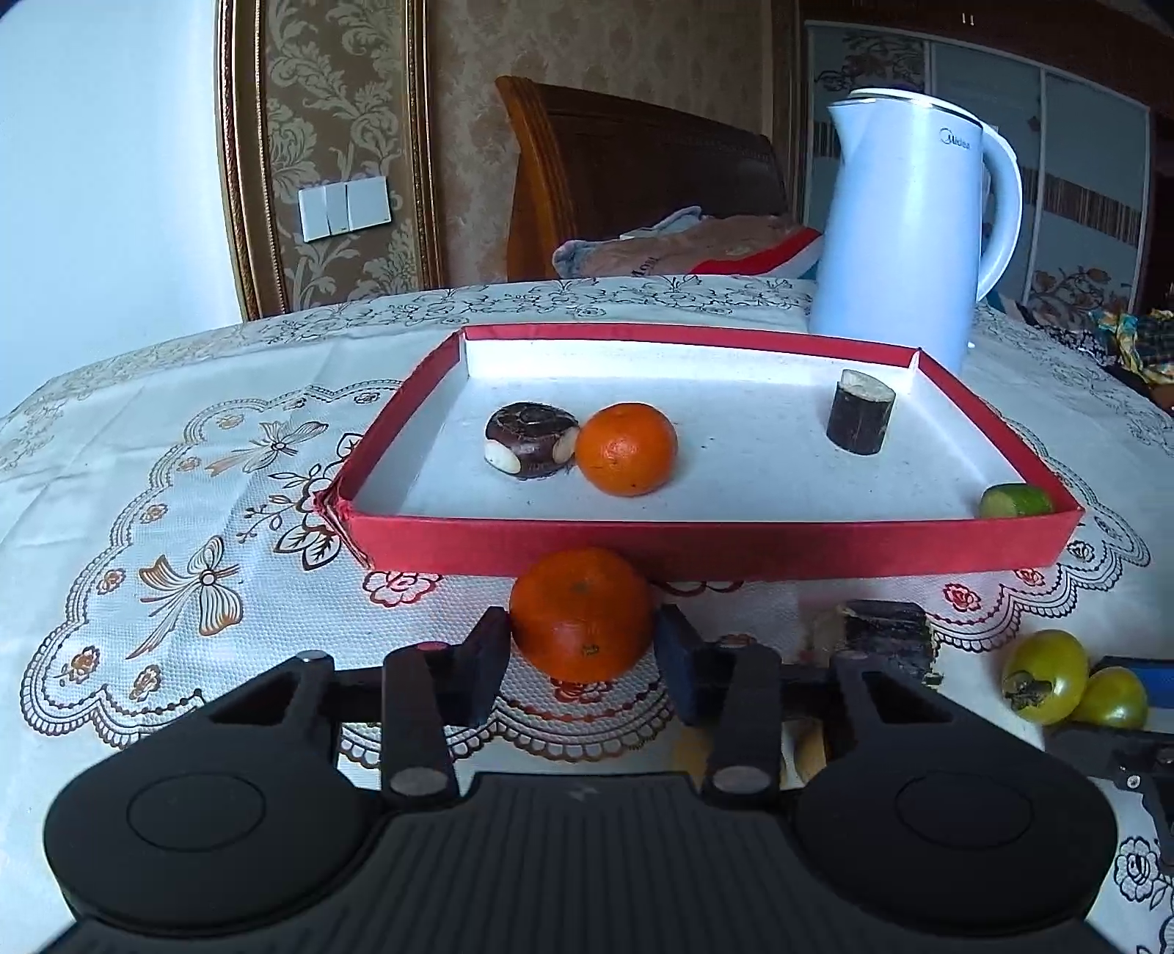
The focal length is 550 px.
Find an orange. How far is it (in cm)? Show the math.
Location: (580, 607)
Opposite edges: (574, 550), (589, 681)
Size in the image = √((589 − 574)² + (681 − 550)²) = 132 px
Actual size ≈ 3.7 cm
Depth = focal length × actual size / size in the image = 550 × 3.7 / 132 = 15.4 cm
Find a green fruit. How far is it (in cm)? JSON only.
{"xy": [1033, 690], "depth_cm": 12.1}
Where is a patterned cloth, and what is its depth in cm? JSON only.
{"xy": [169, 561], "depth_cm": 20.2}
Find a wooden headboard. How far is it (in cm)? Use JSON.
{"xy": [605, 166], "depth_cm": 119.5}
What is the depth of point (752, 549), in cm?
18.1
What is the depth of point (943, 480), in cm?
25.0
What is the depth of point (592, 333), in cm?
33.4
